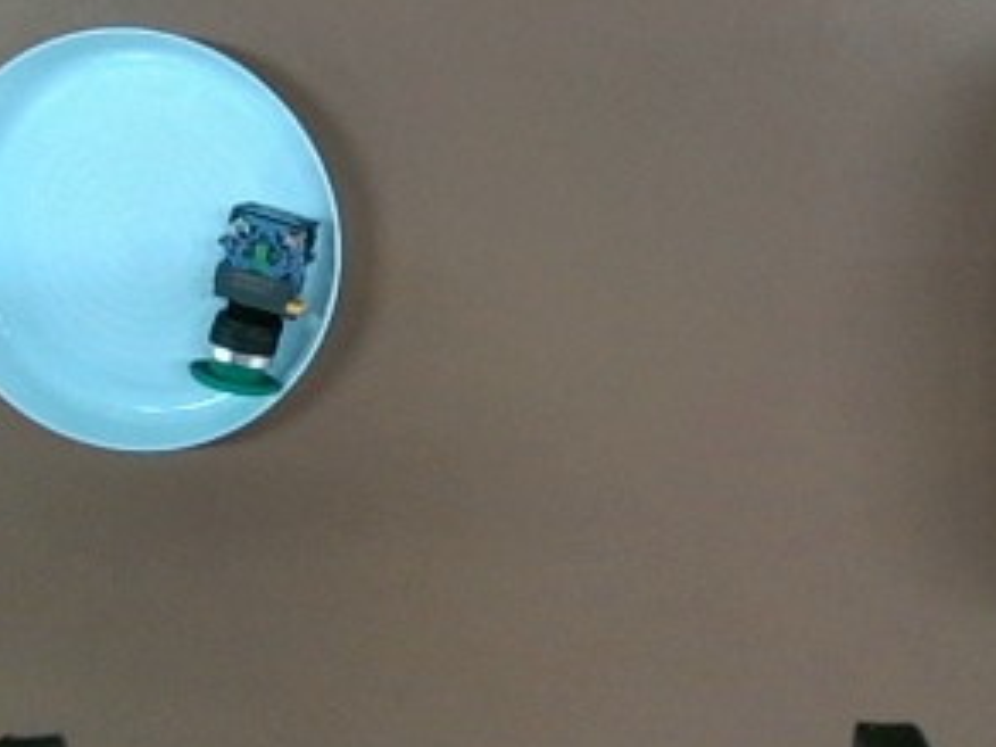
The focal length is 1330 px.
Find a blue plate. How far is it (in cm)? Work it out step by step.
Pixel: (90, 172)
Edges: (133, 32), (133, 448)
Apparent size = 448 - 32 = 416 px
True size ~ 18.3 cm
Distance from the camera = focal length * true size / apparent size = 1330 * 18.3 / 416 = 58.5 cm
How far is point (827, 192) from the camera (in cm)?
56.3
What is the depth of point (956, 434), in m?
0.57
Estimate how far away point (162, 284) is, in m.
0.59
